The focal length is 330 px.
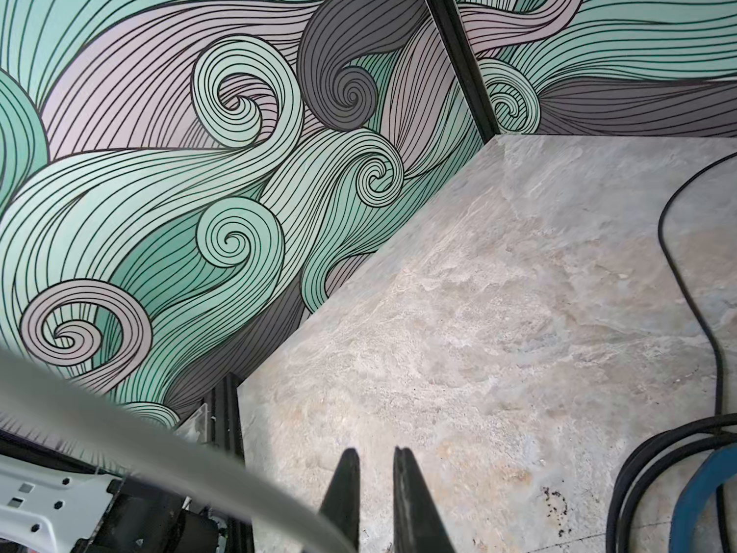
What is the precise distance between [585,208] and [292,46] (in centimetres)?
50.3

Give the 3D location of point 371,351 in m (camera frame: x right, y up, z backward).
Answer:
(0.006, -0.104, -0.490)

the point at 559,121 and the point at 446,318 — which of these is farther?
the point at 559,121

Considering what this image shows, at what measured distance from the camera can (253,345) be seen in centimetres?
69.5

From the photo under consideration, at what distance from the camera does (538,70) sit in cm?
55.3

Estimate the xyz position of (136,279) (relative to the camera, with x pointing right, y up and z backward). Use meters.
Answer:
(-0.395, -0.005, -0.569)

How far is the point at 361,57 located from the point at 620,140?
434 millimetres

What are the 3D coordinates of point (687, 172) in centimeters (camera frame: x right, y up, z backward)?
(37.1, 11.3, -37.8)

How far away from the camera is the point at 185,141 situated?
0.531m

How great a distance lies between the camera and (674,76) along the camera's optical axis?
40.3cm

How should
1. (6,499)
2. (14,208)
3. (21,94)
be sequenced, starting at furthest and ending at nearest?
(14,208)
(21,94)
(6,499)

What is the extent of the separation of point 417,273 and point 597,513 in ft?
1.176

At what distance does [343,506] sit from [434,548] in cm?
2.2

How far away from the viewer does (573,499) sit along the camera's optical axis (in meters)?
0.257

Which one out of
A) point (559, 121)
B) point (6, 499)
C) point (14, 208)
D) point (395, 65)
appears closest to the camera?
point (6, 499)

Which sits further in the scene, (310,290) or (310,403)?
(310,290)

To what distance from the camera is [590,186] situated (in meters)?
0.450

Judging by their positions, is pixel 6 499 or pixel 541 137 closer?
pixel 6 499

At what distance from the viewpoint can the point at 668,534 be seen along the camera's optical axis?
218 millimetres

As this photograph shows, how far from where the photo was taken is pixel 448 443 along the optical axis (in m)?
0.339

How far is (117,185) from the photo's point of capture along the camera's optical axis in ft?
1.693

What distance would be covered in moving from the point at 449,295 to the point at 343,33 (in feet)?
1.489

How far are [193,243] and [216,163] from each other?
0.135 metres
